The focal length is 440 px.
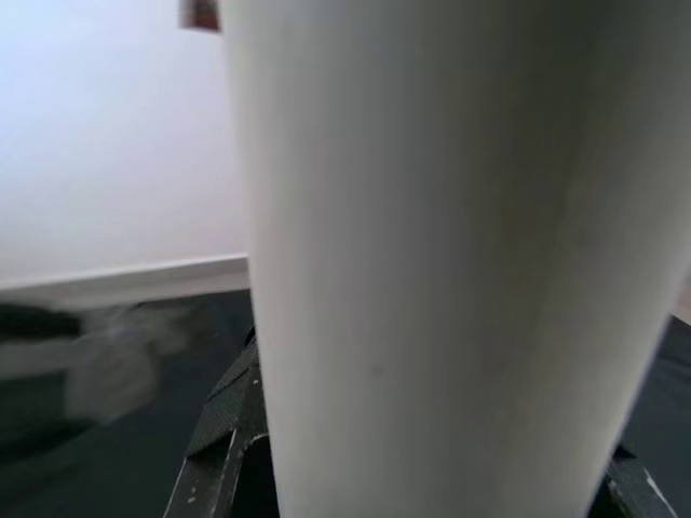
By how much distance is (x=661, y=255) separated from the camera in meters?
0.048

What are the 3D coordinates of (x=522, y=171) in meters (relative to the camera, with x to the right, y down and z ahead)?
(0.017, -0.008, 0.041)

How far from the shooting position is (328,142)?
44mm

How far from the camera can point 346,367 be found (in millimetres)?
53

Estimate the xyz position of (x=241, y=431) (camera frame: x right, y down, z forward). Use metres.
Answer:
(-0.015, 0.026, 0.065)

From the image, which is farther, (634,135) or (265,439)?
(265,439)

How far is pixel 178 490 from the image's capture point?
60 millimetres

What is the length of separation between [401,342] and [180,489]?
0.038 meters

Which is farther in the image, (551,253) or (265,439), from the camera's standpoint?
(265,439)

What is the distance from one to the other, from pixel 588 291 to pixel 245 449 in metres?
0.050

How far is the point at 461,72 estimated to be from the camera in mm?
38

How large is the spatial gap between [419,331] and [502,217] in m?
0.015

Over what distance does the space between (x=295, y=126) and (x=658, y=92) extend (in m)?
0.034

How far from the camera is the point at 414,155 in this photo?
0.041 meters

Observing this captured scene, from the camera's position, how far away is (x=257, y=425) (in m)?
0.066

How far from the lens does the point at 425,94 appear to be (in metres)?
0.039

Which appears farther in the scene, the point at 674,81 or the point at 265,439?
the point at 265,439

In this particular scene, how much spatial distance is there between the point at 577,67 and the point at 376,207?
21 mm

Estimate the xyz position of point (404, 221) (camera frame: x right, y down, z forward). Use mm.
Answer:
(6, -3, 44)

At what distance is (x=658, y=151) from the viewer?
42 millimetres

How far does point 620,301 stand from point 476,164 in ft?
0.080
